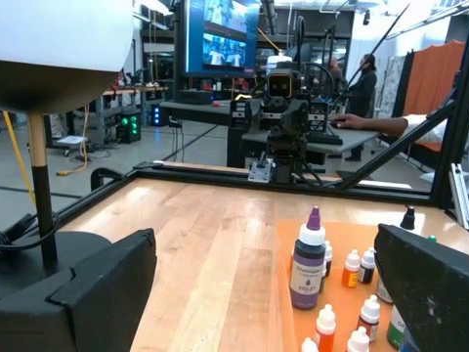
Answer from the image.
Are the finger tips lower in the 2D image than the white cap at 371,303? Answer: no
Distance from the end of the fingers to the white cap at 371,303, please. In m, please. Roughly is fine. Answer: around 0.27 metres
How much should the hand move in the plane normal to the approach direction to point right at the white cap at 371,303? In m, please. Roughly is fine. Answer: right by 0.13 metres; down by 0.17 metres
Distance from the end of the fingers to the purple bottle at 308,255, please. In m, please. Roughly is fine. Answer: around 0.26 metres
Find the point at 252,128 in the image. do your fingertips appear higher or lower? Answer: lower
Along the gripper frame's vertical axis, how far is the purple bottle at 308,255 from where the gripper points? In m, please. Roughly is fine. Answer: down by 0.14 metres
